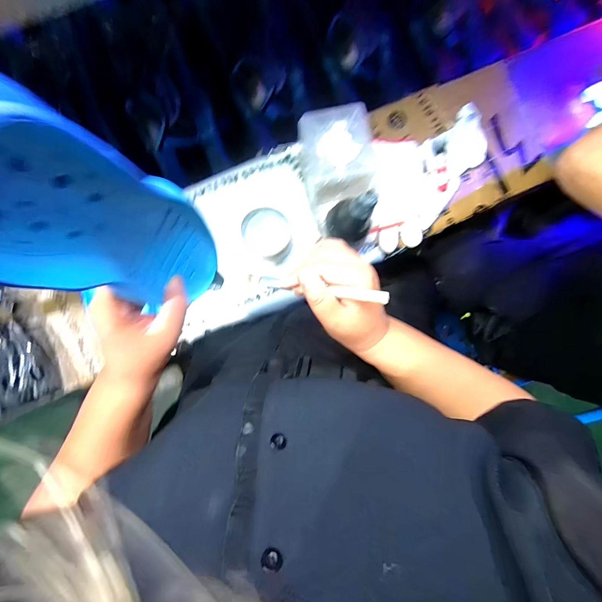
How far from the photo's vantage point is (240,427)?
0.230 m

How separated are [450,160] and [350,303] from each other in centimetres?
41.9

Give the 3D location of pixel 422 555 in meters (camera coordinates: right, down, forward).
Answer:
(0.068, 0.143, 0.168)

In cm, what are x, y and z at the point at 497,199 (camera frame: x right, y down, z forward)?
(35.5, -18.3, 54.3)

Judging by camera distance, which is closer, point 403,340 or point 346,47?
point 403,340

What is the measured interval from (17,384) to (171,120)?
0.540 metres

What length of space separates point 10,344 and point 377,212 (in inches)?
26.40

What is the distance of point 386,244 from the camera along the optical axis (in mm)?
525

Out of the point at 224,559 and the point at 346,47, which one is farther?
the point at 346,47

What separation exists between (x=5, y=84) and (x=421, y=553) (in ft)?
0.943

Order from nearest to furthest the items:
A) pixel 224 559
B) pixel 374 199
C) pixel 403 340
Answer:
pixel 224 559 → pixel 403 340 → pixel 374 199

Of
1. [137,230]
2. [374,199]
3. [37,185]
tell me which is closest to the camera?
[37,185]

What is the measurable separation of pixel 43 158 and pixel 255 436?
20.6 cm

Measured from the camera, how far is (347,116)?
434mm

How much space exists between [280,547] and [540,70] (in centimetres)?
86.8

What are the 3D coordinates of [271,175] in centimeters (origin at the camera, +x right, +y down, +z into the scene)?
(-5.3, -22.2, 53.0)

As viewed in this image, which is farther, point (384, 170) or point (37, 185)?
point (384, 170)

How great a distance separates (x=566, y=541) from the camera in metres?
0.176

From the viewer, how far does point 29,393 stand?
51.3cm

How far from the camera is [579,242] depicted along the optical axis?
0.579m

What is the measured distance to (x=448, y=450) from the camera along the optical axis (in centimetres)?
21.6

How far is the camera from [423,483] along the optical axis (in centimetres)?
19.5

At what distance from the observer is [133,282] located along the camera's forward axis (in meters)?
0.235
